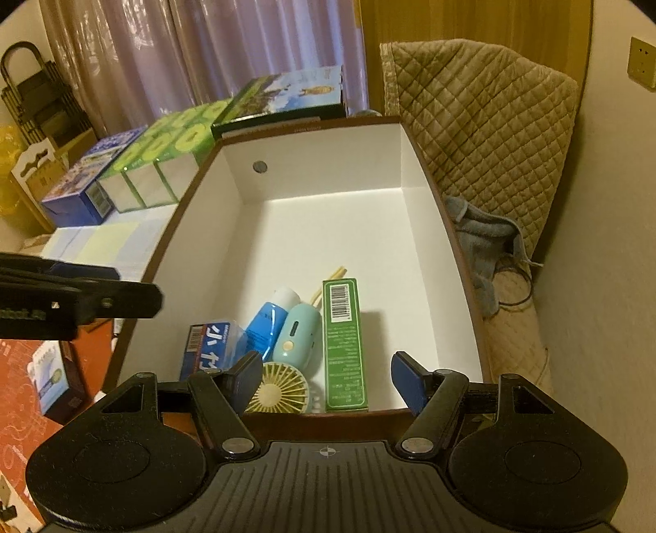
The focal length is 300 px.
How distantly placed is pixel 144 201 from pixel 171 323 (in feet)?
1.224

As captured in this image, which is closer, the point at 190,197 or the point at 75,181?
the point at 190,197

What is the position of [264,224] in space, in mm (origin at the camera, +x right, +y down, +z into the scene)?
(-86, -82, 413)

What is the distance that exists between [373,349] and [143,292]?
208mm

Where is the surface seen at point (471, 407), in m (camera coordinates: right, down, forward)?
(0.044, 0.038, 0.082)

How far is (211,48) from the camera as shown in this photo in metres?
1.069

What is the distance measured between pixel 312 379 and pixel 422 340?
110 mm

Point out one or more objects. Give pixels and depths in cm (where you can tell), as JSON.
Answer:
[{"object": "quilted cover", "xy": [484, 131], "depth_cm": 49.5}, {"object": "white box", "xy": [427, 263]}, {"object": "blue carton", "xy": [88, 183], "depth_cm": 46.2}, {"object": "green carton", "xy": [343, 342], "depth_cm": 22.9}]

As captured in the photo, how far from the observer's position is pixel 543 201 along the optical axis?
1.813ft

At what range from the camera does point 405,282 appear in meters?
0.325

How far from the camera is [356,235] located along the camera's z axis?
0.378 metres

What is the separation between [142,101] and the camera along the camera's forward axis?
51.12 inches

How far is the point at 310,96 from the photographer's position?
0.398m

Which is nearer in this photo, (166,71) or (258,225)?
(258,225)

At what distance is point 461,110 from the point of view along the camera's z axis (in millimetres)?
470

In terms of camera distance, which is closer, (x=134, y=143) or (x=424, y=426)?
(x=424, y=426)

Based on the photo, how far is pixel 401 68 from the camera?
1.434ft

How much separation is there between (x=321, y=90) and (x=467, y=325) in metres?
0.414
